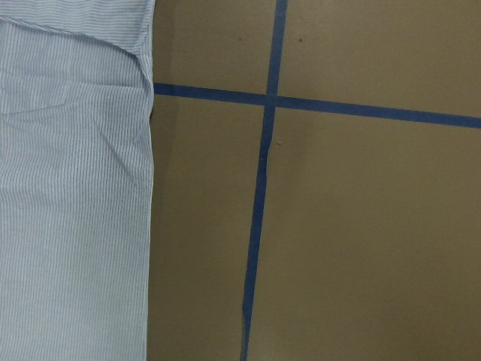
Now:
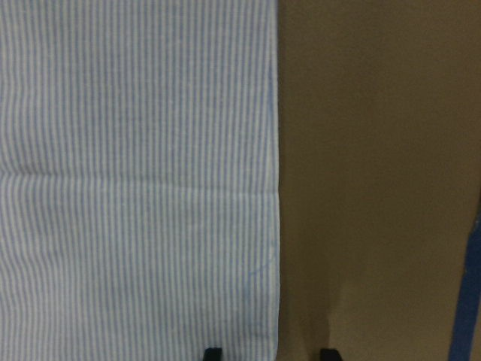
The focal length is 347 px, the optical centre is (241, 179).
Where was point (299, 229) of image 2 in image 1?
out of view
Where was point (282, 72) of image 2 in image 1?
[149, 345]
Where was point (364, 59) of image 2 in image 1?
[183, 341]
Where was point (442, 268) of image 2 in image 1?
out of view
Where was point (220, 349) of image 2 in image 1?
out of view
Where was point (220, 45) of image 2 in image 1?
[123, 334]
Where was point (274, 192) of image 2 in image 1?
out of view
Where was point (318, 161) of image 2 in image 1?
out of view
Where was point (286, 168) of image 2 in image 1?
out of view
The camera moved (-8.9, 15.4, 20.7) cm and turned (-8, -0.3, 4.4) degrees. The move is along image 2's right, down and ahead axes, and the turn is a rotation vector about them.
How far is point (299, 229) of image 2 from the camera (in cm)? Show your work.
In image 1: out of view, so can't triangulate
Depth by eye ~ 14.5 cm
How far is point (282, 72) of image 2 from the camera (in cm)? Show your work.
In image 1: (149, 345)
Lens distortion: small
Corrected for the turn = (149, 345) rotated by (8, 0.3, -4.4) degrees = (166, 295)
Shift in y = 295 - 72 = 223 px
Pixels from centre = 295 - 179 = 116 px
Depth = (focal length * move down - pixels from centre * move ahead) / shift = (347 * 15.4 - 116 * 20.7) / 223 = (5343.8 - 2401.2) / 223 = 2942.6 / 223 = 13.2 cm
